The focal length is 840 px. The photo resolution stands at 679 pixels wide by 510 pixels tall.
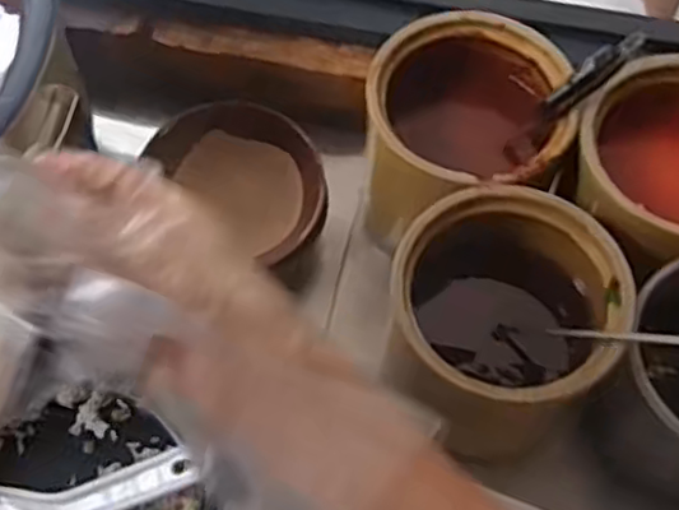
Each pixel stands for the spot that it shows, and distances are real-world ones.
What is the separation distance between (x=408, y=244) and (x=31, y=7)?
324mm

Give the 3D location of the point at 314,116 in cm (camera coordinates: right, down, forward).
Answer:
(-3.1, -16.7, 101.4)

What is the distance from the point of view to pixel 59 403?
62.1 centimetres

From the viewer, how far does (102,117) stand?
0.827m

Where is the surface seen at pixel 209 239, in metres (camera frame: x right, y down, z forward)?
(-0.054, -0.007, 0.344)

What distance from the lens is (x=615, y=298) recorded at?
582 millimetres

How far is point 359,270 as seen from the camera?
0.775m

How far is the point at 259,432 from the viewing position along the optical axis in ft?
1.054

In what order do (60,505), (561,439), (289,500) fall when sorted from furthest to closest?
(561,439), (60,505), (289,500)

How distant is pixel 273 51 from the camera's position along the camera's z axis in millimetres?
827

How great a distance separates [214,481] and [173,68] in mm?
583

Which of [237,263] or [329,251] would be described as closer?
[237,263]

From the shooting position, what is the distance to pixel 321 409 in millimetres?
322

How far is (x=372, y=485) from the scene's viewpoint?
317mm

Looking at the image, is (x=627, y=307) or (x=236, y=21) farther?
(x=236, y=21)

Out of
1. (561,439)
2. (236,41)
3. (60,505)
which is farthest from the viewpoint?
(236,41)

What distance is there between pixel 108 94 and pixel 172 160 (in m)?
0.122

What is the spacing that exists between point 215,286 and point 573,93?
1.319 ft

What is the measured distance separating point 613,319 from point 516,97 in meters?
0.275

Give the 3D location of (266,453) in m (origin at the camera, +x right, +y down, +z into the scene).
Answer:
(-0.028, 0.076, 0.321)

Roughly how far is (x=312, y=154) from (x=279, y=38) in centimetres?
17.0

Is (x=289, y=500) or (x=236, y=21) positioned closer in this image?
(x=289, y=500)

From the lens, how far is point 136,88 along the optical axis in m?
0.835
